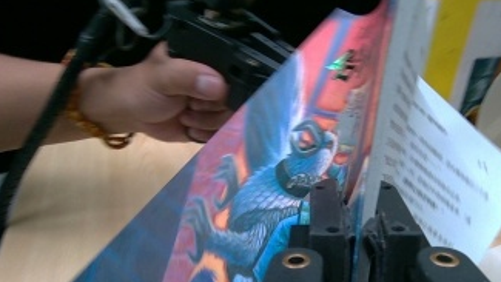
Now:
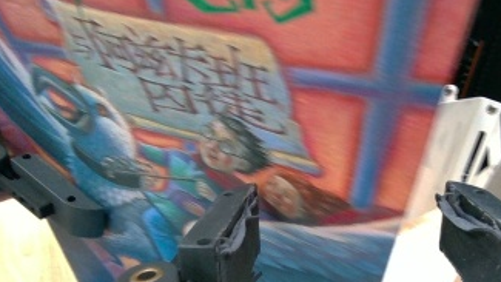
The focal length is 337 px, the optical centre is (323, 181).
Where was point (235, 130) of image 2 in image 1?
moved
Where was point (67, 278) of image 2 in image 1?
hidden
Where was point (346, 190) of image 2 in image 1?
moved
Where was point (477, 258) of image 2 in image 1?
on the gripper
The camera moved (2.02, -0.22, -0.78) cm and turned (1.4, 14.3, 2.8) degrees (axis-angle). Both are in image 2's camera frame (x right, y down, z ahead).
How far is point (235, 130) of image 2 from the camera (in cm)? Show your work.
In image 1: it moved, so can't triangulate
Estimated depth ≈ 10.9 cm
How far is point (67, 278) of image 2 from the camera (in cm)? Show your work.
In image 1: hidden, so can't triangulate
Estimated depth ≈ 26.7 cm
